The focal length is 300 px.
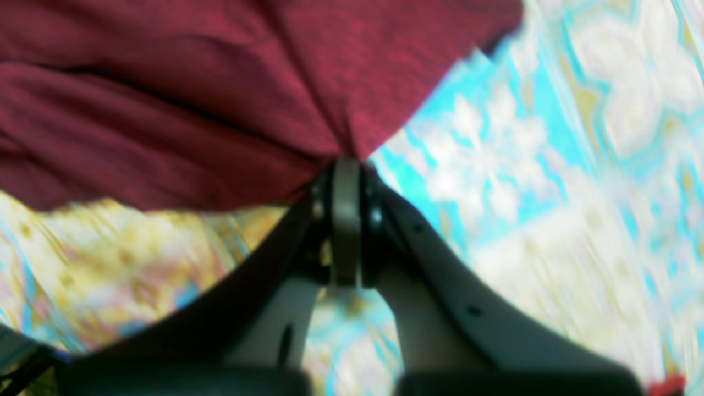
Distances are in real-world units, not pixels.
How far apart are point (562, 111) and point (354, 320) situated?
145 millimetres

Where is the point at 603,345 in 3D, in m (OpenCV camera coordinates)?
(0.139, 0.081, 0.165)

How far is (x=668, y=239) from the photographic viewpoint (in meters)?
0.154

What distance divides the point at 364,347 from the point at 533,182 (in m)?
0.121

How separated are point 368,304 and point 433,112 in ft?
0.332

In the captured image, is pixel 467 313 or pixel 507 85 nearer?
pixel 467 313

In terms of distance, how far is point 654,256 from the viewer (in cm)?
15.6

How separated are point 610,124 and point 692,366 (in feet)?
0.501

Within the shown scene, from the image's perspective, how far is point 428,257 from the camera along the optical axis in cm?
7.0

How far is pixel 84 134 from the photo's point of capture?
129mm

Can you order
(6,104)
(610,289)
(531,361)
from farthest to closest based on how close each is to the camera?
1. (610,289)
2. (6,104)
3. (531,361)

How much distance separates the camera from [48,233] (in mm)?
147

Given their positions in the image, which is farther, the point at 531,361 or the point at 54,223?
the point at 54,223

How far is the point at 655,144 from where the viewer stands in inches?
5.74

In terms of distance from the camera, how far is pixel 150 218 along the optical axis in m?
0.146

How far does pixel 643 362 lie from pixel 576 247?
0.085 m

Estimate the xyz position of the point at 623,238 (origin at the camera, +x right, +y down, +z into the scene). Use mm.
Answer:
(140, 21, 154)

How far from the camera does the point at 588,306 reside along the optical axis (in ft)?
0.527

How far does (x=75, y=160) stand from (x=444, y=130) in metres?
0.165

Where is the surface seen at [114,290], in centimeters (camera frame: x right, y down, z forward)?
(-12.1, 4.7, 15.2)

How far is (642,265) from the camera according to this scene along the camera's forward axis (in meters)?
0.157

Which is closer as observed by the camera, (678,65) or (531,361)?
(531,361)

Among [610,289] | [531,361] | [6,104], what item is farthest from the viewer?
[610,289]
